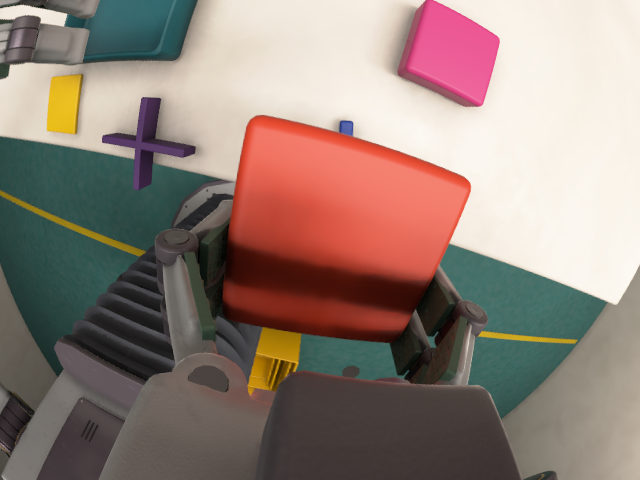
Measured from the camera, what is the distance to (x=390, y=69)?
228mm

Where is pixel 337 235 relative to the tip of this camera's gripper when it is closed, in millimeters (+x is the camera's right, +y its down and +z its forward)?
(5, -21, -39)

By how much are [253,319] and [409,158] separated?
0.302ft

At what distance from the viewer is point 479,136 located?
0.253 m

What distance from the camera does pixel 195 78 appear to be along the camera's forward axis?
9.09 inches

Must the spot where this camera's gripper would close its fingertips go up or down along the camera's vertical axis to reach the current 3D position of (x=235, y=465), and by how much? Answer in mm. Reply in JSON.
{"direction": "down", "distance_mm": 16}

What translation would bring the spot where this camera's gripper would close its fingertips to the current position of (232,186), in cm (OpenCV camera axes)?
(-29.4, -19.8, 70.2)

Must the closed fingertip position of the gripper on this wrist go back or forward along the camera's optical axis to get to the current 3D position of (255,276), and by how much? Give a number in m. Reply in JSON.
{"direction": "back", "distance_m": 0.034}

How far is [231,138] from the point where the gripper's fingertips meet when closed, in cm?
20.8

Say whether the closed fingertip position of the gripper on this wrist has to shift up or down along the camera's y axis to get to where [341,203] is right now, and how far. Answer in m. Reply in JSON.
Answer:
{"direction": "up", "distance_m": 0.032}

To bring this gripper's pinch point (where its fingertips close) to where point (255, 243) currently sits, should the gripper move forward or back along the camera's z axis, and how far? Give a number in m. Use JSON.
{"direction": "back", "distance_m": 0.040}

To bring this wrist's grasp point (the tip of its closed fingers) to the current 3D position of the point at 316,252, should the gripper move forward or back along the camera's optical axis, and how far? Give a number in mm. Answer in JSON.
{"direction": "back", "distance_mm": 37}

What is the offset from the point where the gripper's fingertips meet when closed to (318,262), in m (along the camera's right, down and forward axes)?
(-0.002, -0.010, -0.035)

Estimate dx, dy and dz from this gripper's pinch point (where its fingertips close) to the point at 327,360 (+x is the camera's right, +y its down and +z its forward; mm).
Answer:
(47, 760, 1447)

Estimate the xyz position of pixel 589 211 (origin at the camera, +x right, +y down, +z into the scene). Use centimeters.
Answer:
(46.6, -4.9, 28.2)

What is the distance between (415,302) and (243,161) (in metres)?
0.093

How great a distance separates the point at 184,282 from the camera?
0.218 ft

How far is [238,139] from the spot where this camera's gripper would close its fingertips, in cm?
20.3

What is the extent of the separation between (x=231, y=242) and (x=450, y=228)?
8.6 centimetres

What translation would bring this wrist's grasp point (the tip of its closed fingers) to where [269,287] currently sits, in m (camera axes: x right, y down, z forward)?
(-0.021, 0.000, -0.031)
